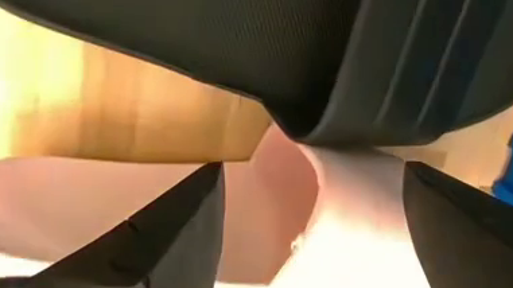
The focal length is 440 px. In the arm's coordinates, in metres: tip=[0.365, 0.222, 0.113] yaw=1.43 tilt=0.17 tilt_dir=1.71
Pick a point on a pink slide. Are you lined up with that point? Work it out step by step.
Pink slide: at (318, 217)
Where the gripper would land: (276, 88)
Error right in the picture ≈ 0.005 m
Error up in the picture ≈ -0.028 m
Picture right, in the arm's axes = (cos(yaw), sin(yaw)) = (cos(1.43), sin(1.43)) = (0.140, 0.990)
Picture up, in the arm's axes = (-sin(yaw), cos(yaw)) = (-0.990, 0.140)
Move = error right · picture right + error up · picture up = 0.005 · (0.140, 0.990) + (-0.028) · (-0.990, 0.140) = (0.028, 0.001) m
Target = tip + move = (0.365, 0.222) + (0.028, 0.001) = (0.393, 0.223) m
Length of the move = √(0.028² + 0.001²) = 0.028 m
Lined up (within 0.02 m)? 0.028 ≥ 0.02, so no
